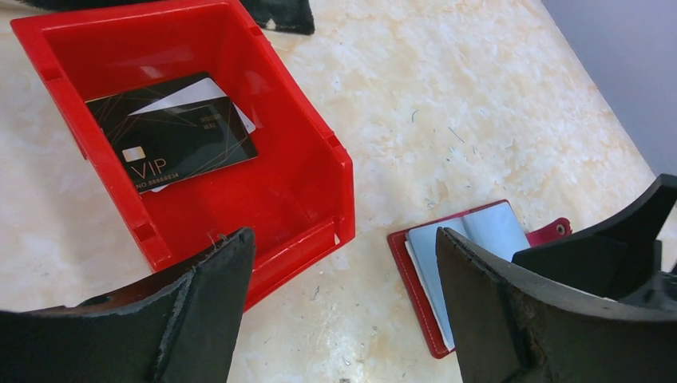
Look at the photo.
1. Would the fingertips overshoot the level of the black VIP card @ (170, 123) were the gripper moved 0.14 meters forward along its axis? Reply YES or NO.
YES.
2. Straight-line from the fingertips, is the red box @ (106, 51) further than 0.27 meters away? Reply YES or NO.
NO.
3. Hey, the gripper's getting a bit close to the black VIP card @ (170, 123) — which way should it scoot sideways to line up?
Left.
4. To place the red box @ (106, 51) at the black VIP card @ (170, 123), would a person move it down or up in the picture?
Down.
